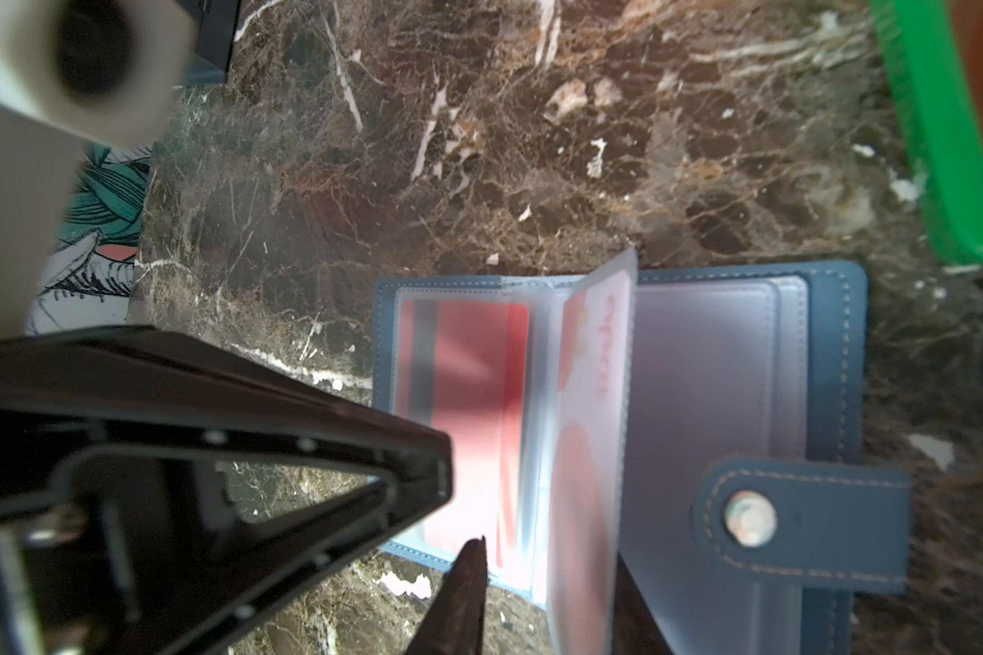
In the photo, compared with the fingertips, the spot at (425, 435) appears higher.
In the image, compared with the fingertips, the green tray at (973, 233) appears higher.
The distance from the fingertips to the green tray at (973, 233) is 99 millimetres.
